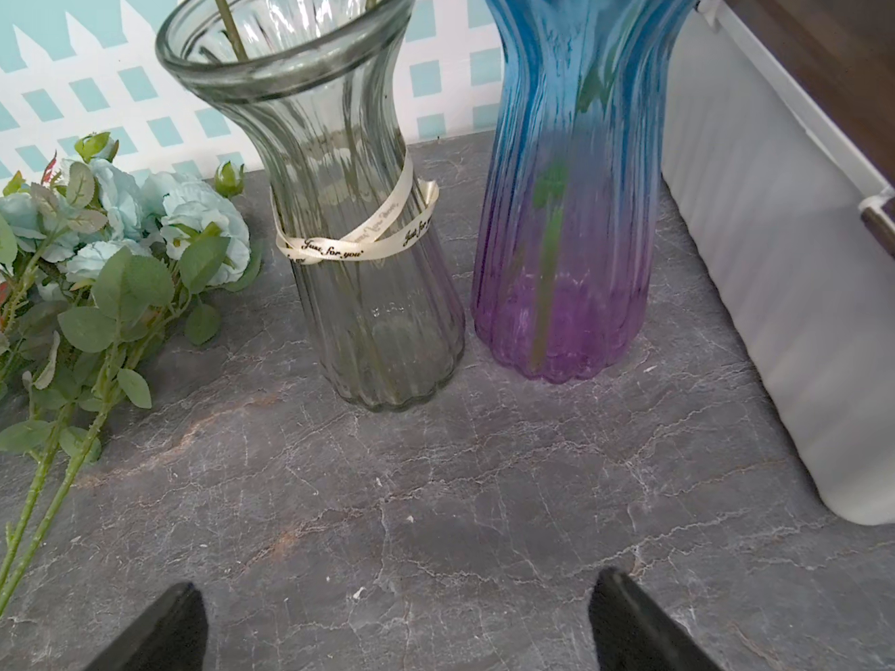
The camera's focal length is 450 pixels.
1. If the photo were cut along a vertical line running between the blue vase at <586, 24> and the cream ribbon at <361, 246>, which piece would hold the cream ribbon at <361, 246>, the left or right one?
Left.
2. If the cream ribbon at <361, 246> and the blue vase at <586, 24> swapped places, on which side of the cream ribbon at <361, 246> would the blue vase at <586, 24> then be in the image, left or right?
Left.
